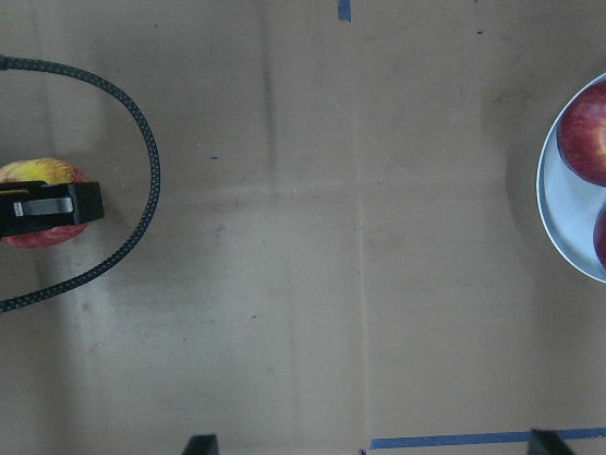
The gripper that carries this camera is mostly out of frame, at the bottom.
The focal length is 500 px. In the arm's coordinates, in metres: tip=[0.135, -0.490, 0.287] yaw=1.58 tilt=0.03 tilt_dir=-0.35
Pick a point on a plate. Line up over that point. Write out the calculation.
Plate: pixel (571, 202)
Where the gripper would land: (351, 287)
Gap right in the picture ≈ 0.189 m
Gap up in the picture ≈ 0.073 m
Picture right, in the arm's axes = (cos(yaw), sin(yaw)) = (cos(1.58), sin(1.58)) = (-0.009, 1.000)
Picture up, in the arm's axes = (-sin(yaw), cos(yaw)) = (-1.000, -0.009)
Move = gap right · picture right + gap up · picture up = 0.189 · (-0.009, 1.000) + 0.073 · (-1.000, -0.009) = (-0.075, 0.188) m
Target = tip + move = (0.135, -0.490) + (-0.075, 0.188) = (0.060, -0.302) m
Length of the move = √((-0.075)² + 0.188²) = 0.202 m
Lined up before moving (within 0.02 m)? 0.202 ≥ 0.02, so no
